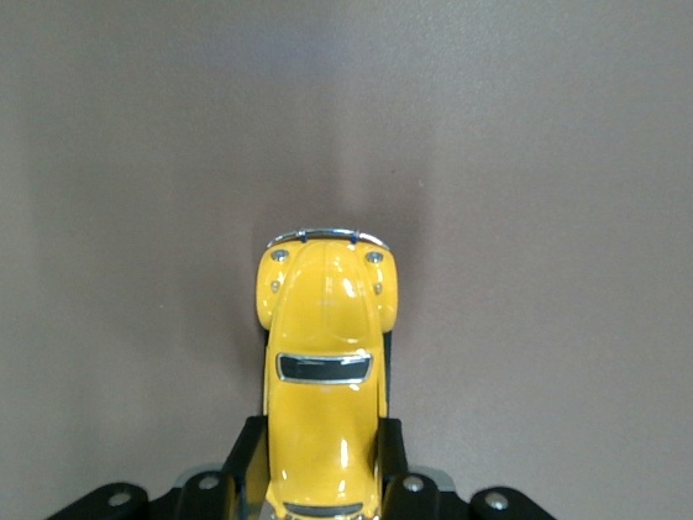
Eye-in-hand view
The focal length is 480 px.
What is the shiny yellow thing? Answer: It is a toy Beetle-style car.
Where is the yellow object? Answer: Between the black gripper jaws
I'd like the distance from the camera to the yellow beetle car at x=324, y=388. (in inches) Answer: 5.8
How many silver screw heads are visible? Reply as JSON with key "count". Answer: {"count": 4}
